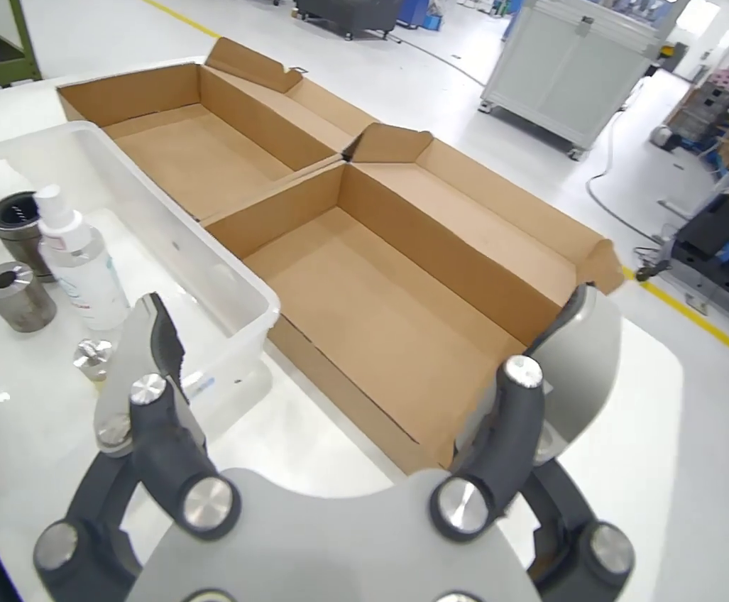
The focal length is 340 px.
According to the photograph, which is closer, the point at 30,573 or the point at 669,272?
the point at 30,573

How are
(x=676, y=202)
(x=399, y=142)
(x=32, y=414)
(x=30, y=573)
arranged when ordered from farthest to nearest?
(x=676, y=202) > (x=399, y=142) > (x=32, y=414) > (x=30, y=573)

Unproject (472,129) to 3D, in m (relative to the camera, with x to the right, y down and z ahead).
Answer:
(0.723, -1.152, 2.203)

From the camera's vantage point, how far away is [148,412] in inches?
3.07

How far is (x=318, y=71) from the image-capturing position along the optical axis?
2.219 meters

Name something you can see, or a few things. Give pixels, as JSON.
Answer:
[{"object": "clear bin", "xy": [241, 294]}]

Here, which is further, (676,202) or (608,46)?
(676,202)

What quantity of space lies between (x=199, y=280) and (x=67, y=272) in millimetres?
102

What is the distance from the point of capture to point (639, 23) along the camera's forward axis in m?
1.647

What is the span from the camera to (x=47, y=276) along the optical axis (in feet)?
0.964

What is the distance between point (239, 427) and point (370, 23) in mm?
3701

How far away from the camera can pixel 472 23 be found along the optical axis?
4.668 m

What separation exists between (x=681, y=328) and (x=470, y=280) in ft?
5.492

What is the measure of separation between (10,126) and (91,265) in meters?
0.406

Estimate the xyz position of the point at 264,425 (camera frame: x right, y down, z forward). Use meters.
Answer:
(-0.083, 0.102, 0.281)

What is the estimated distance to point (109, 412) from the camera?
0.084 m

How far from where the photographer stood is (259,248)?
0.382 m

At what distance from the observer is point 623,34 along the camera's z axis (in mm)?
1702
